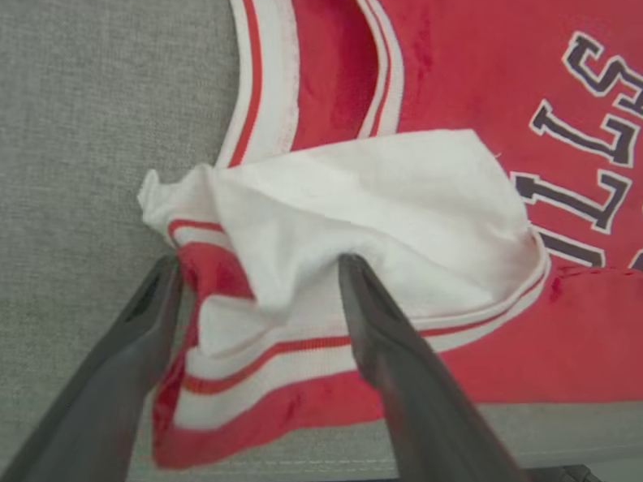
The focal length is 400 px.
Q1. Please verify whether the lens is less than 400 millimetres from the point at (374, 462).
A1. Yes

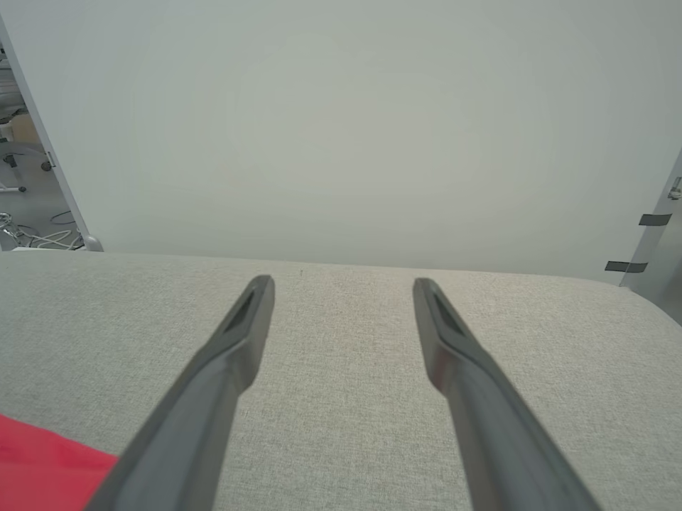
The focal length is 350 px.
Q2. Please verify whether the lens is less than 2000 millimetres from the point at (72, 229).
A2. Yes

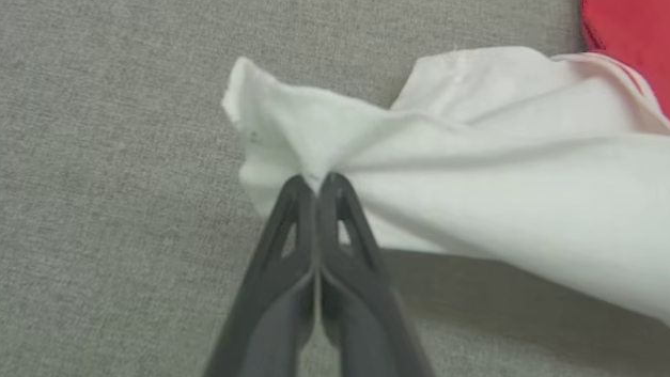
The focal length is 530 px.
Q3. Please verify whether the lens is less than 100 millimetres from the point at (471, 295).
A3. No

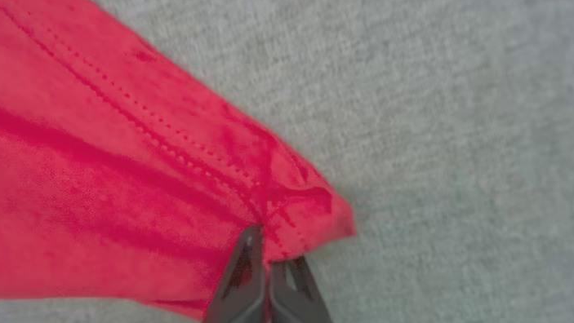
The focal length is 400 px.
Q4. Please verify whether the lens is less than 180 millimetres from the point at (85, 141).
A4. Yes

